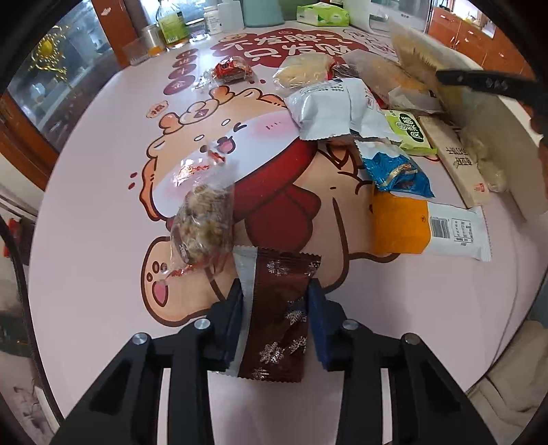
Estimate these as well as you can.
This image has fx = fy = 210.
The surface at x=374, y=302 lies at roughly 4.8 inches from the camera.
The z-distance from the camera to the blue packet at pixel x=397, y=170 is 4.7 inches.
In camera coordinates, the surface at x=358, y=329 has a depth of 2.9 inches.
The estimated depth of the orange-and-white packet at pixel x=411, y=225 from the camera is 4.7 inches.
The distance from the camera to the surface at x=359, y=284 is 5.0 inches.
Of the two, the surface at x=164, y=216 and the surface at x=283, y=63, the one nearest the camera is the surface at x=164, y=216.
In camera coordinates, the surface at x=368, y=132 has a depth of 5.2 inches.
